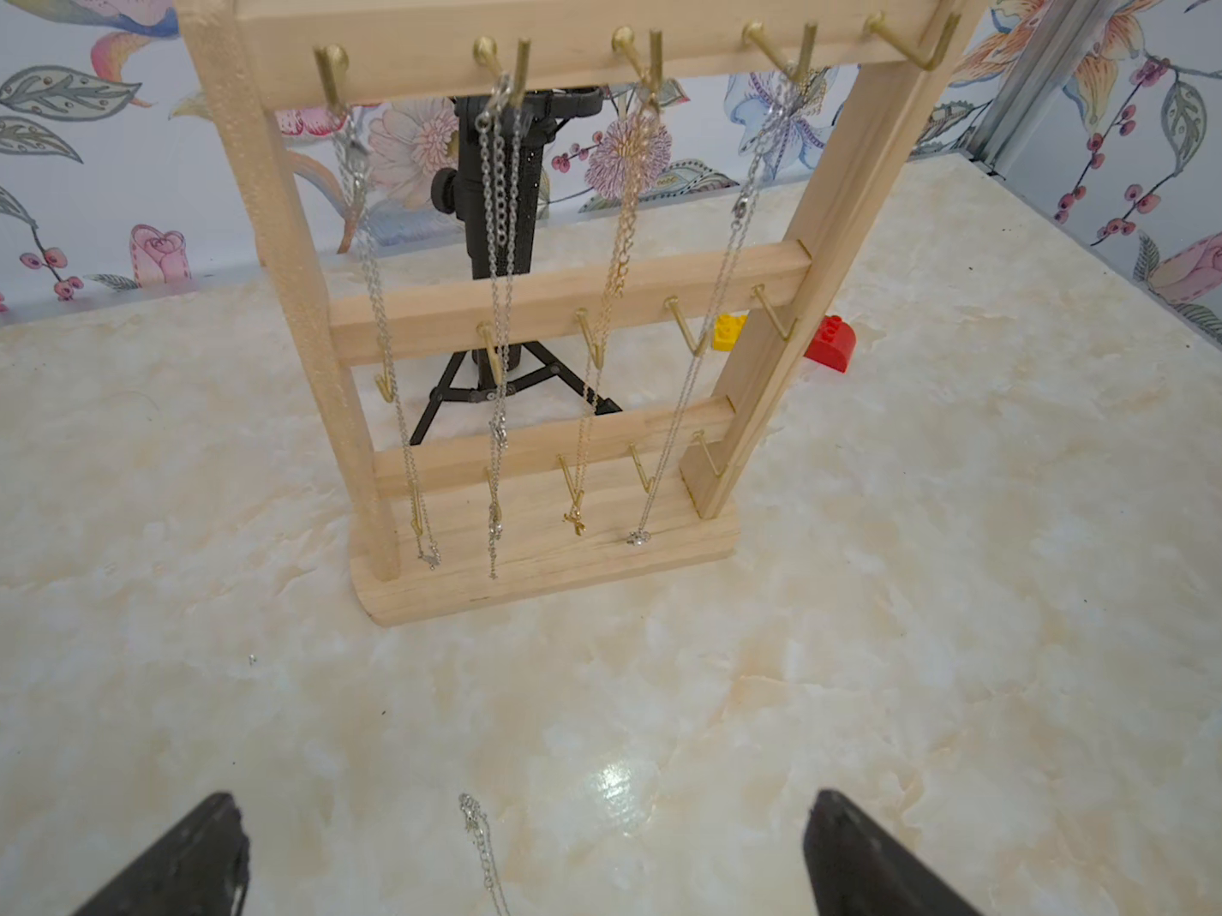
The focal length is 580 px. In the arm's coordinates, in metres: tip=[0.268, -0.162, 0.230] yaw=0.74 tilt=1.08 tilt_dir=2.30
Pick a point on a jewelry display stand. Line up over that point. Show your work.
Jewelry display stand: pixel (407, 44)
Spot straight below the gripper: (514, 897)
Error right in the image: about -0.033 m
Error up in the image: about 0.166 m
Image right, in the arm's axes = (cos(yaw), sin(yaw)) = (cos(0.74), sin(0.74)) = (0.738, 0.674)
Image up, in the arm's axes = (-sin(yaw), cos(yaw)) = (-0.674, 0.738)
Move = error right * image right + error up * image up = -0.033 * (0.738, 0.674) + 0.166 * (-0.674, 0.738) = (-0.136, 0.100) m
New position = tip + move = (0.268, -0.162) + (-0.136, 0.100) = (0.132, -0.062) m
Distance to move = sqrt((-0.136)^2 + 0.100^2) = 0.169 m
Lined up to begin with (within 0.02 m)? 0.169 >= 0.02, so no
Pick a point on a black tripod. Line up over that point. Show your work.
Black tripod: pixel (464, 198)
Spot straight below the gripper: (514, 897)
Error right in the image: about -0.032 m
Error up in the image: about 0.281 m
Image right, in the arm's axes = (cos(yaw), sin(yaw)) = (cos(0.74), sin(0.74)) = (0.738, 0.674)
Image up, in the arm's axes = (-sin(yaw), cos(yaw)) = (-0.674, 0.738)
Move = error right * image right + error up * image up = -0.032 * (0.738, 0.674) + 0.281 * (-0.674, 0.738) = (-0.213, 0.186) m
New position = tip + move = (0.268, -0.162) + (-0.213, 0.186) = (0.055, 0.024) m
Distance to move = sqrt((-0.213)^2 + 0.186^2) = 0.283 m
Lined up to begin with (within 0.02 m)? 0.283 >= 0.02, so no
